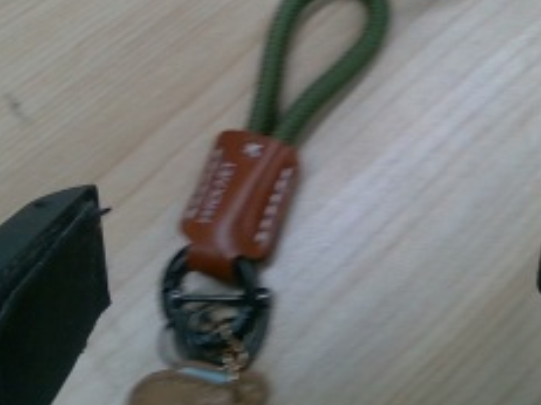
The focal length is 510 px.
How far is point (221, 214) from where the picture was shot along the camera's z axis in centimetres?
13.2

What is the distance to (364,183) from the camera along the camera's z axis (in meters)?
0.141

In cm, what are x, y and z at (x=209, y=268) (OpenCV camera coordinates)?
(-1.6, 1.7, 13.2)

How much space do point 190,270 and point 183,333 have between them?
1.7cm

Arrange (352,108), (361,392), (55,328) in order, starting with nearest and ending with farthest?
(55,328), (361,392), (352,108)

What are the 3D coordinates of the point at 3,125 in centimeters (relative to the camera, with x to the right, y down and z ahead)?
(-8.6, -2.5, 16.1)

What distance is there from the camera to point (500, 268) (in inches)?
5.12

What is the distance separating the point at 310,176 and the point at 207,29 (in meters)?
0.061

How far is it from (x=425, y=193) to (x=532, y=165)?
30 millimetres

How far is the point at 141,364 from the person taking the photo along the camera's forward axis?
13.5 centimetres

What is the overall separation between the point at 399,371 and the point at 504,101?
0.080 m

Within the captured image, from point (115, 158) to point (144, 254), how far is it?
0.104 feet

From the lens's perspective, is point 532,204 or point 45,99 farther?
point 45,99

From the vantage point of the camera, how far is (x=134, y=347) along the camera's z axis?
136mm

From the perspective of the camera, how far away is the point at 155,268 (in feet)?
0.465

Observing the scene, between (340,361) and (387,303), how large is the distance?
19mm

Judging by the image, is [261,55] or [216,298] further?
[261,55]

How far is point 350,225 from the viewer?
0.454ft

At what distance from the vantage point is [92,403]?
13.3 centimetres

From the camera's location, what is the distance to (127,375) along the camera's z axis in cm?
13.4

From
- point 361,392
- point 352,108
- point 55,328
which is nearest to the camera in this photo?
point 55,328

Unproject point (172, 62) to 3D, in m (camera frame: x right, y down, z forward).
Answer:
(-0.031, -0.045, 0.160)

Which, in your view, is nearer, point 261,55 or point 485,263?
point 485,263
